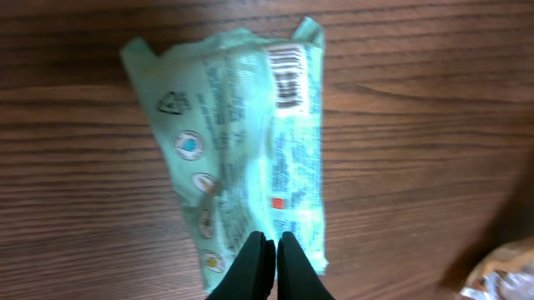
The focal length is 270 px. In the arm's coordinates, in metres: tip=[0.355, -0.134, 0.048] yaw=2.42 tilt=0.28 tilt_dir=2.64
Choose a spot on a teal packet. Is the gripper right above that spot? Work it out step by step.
Teal packet: pixel (229, 88)
Going straight down, the gripper lands at: (251, 210)
Gap right in the image ≈ -0.005 m
Gap up in the image ≈ 0.048 m
Image right, in the arm's axes = (cos(yaw), sin(yaw)) = (cos(2.42), sin(2.42)) = (-0.751, 0.661)
Image up, in the arm's axes = (-sin(yaw), cos(yaw)) = (-0.661, -0.751)
Move = gap right × image right + gap up × image up = -0.005 × (-0.751, 0.661) + 0.048 × (-0.661, -0.751) = (-0.028, -0.039) m
Target = tip + move = (0.355, -0.134) + (-0.028, -0.039) = (0.327, -0.173) m
Length of the move = √((-0.028)² + (-0.039)²) = 0.048 m
Lined up (within 0.02 m)? 0.048 ≥ 0.02, so no
